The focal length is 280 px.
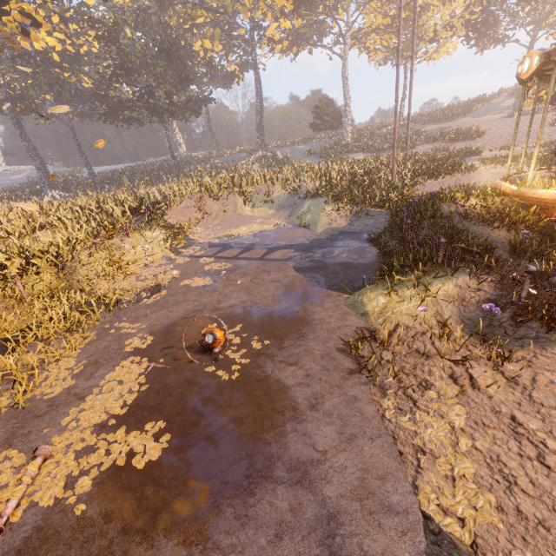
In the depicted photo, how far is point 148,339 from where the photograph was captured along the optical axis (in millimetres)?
6785

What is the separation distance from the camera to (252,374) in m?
5.27

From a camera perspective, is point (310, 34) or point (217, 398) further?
point (310, 34)

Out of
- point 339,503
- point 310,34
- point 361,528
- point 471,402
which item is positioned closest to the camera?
point 361,528

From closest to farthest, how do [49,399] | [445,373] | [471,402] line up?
1. [471,402]
2. [445,373]
3. [49,399]

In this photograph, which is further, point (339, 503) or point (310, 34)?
point (310, 34)

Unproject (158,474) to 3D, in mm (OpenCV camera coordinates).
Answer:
(-1610, 2652, 3746)

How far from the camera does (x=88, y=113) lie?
47.8 m

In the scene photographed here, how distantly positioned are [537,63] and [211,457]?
41.2ft

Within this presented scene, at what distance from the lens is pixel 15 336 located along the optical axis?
287 inches

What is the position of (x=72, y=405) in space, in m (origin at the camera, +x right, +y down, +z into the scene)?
(-3.77, 2.33, 5.10)

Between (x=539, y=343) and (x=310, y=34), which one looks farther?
(x=310, y=34)

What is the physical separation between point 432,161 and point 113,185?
38034mm

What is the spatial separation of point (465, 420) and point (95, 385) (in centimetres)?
640

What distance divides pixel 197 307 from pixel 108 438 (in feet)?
13.2

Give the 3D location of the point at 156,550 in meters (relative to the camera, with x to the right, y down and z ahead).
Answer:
(-1.31, 2.94, 3.00)

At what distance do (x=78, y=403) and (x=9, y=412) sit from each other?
1277 mm

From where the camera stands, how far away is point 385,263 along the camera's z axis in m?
9.07

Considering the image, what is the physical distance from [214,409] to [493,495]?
3748mm

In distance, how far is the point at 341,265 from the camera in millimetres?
9609

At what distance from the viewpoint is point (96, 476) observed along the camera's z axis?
3824 mm

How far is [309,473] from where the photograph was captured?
3529 millimetres

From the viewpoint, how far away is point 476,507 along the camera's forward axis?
292 cm
